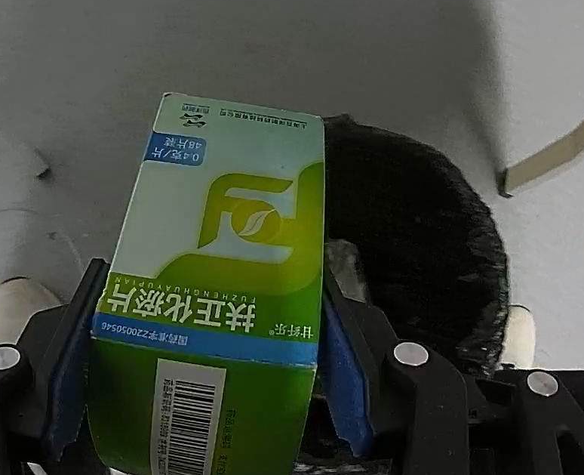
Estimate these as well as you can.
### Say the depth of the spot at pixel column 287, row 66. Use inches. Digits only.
24.6

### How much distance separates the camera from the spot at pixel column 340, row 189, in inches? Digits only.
17.0

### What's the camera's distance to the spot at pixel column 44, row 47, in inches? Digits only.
21.6

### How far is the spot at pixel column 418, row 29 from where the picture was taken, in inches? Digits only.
27.2

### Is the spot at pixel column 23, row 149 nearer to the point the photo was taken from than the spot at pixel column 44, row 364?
no

